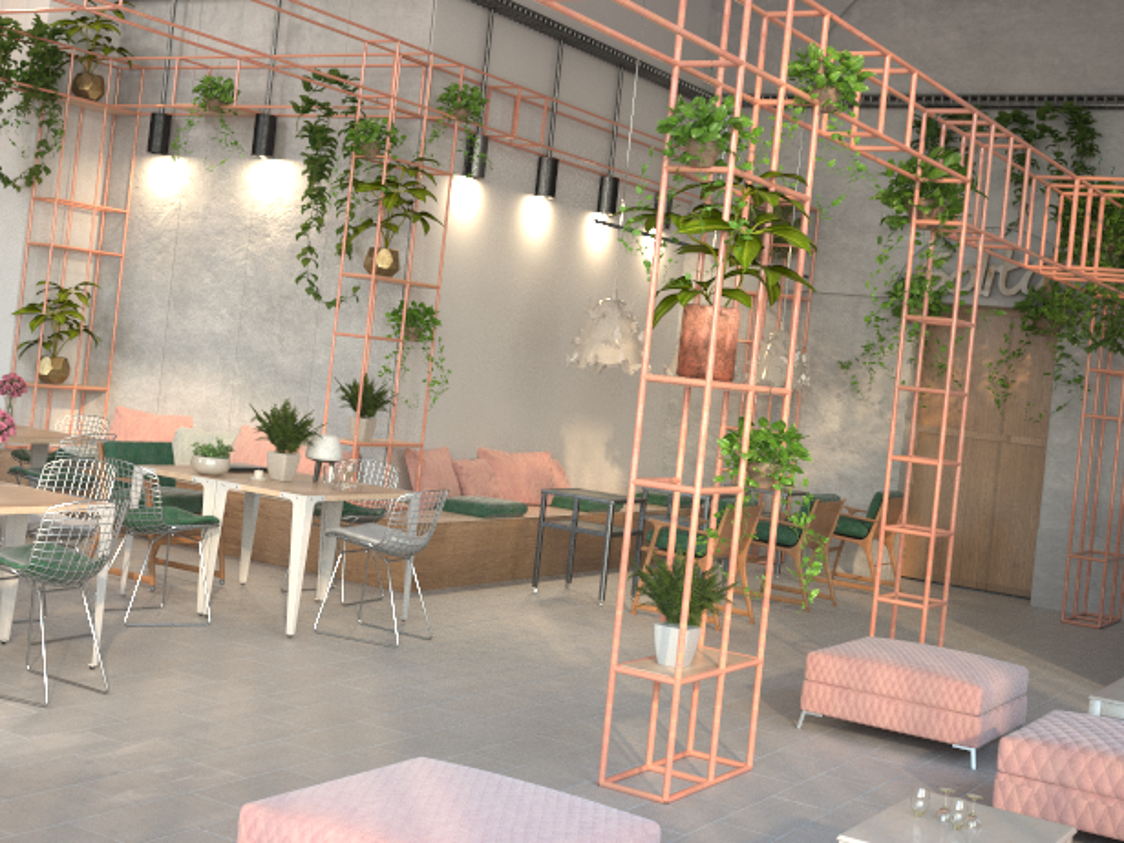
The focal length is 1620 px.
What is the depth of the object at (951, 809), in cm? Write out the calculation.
Endpoints: (912, 802), (978, 814)
Real span ≈ 21.3 cm
Span in pixels = √((978 − 912)² + (814 − 802)²) = 67 px
Distance = focal length × real span ÷ span in pixels = 1620 × 21.3 ÷ 67 = 515.0 cm
